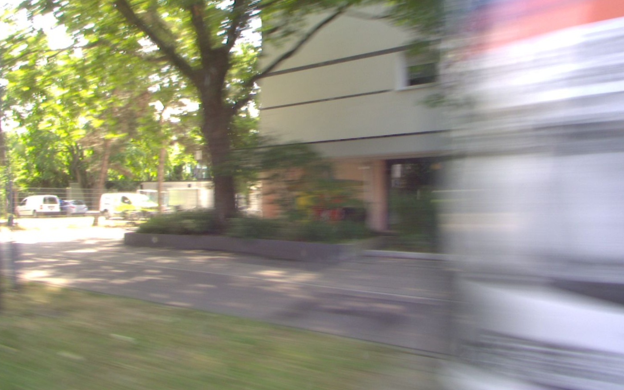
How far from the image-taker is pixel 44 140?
151 ft

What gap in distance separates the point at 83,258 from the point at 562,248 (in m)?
9.82

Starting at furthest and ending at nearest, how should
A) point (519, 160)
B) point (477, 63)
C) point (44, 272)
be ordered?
1. point (44, 272)
2. point (477, 63)
3. point (519, 160)

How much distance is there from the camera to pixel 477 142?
2.22 meters

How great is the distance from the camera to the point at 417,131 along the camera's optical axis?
15.1 meters

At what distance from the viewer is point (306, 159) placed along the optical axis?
9.26 meters

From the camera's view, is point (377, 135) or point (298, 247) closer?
point (298, 247)

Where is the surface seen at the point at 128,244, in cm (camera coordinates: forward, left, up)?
(1163, 497, -130)

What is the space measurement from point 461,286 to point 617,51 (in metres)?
5.38

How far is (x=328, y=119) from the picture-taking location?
55.2 feet

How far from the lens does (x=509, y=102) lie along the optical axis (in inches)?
77.5

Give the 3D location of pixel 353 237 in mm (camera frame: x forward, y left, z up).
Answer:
(9673, -903, -911)

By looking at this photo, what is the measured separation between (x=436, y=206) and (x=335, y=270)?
296 centimetres

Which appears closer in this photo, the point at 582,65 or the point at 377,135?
the point at 582,65

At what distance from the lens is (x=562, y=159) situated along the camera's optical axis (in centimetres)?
179

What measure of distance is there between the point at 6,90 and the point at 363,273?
634 cm

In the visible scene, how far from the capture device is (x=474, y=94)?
2.18 m

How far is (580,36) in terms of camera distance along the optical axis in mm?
1728

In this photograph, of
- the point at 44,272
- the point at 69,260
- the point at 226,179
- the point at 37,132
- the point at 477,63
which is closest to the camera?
the point at 477,63

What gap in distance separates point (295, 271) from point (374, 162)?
8.89 meters

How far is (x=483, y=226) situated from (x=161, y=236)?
1036 cm

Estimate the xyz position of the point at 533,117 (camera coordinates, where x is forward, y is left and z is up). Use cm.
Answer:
(189, -92, 31)

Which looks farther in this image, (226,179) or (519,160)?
(226,179)
